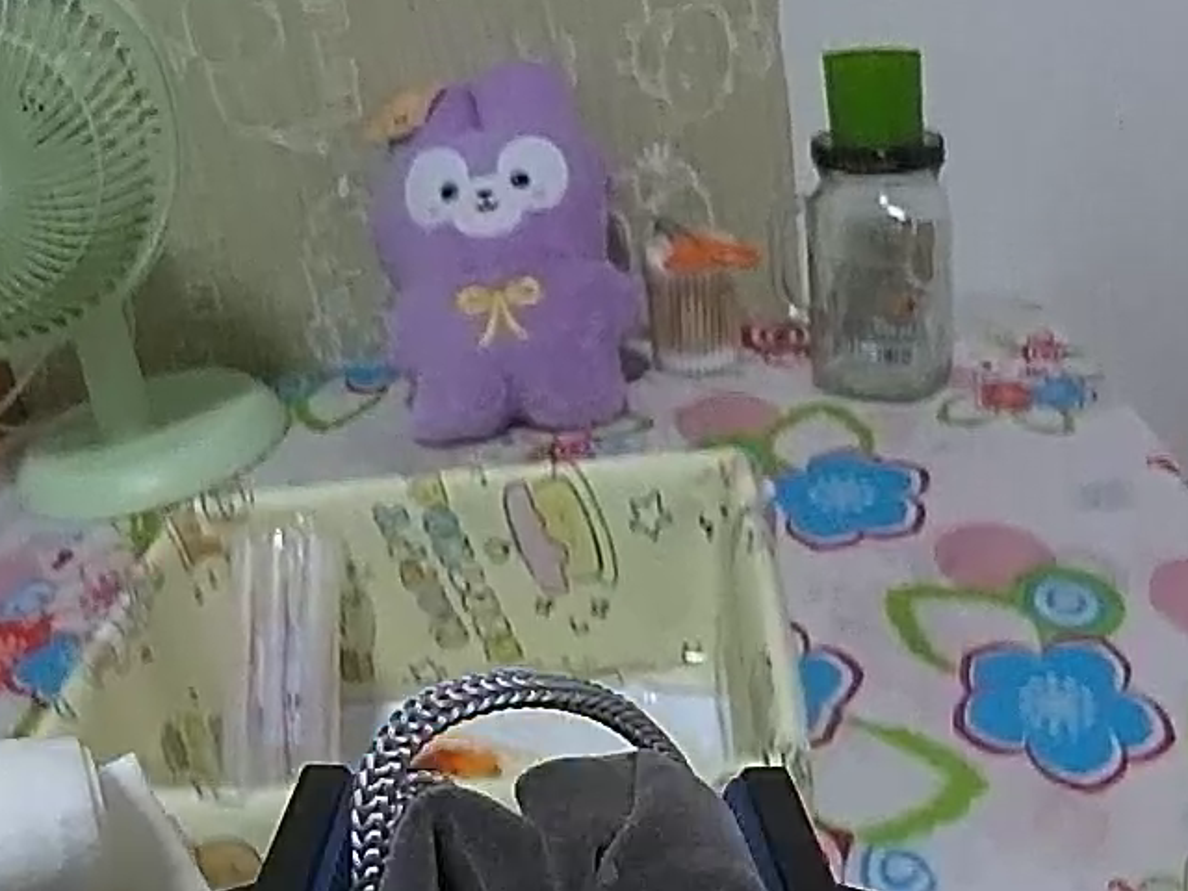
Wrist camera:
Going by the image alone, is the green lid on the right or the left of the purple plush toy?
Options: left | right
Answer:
right
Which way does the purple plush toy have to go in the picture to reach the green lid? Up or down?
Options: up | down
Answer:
up
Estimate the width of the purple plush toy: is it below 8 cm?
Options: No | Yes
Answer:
No
